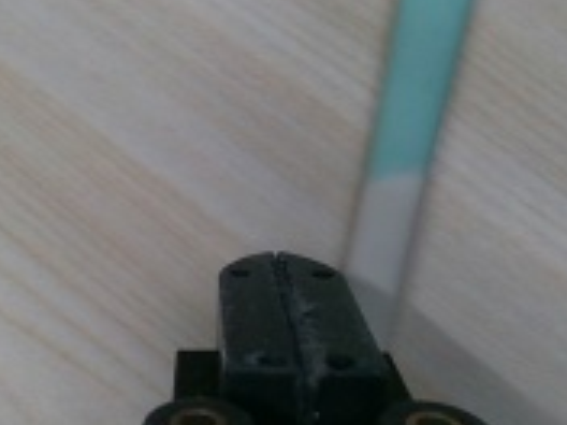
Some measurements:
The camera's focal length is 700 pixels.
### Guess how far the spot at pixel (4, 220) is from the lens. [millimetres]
120 millimetres

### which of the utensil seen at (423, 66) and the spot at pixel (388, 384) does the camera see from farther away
the utensil seen at (423, 66)

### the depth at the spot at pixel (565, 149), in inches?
5.0 inches

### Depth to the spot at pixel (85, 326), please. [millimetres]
116 millimetres

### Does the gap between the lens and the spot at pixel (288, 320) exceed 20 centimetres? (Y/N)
N

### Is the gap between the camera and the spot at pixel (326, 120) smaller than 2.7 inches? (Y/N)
N

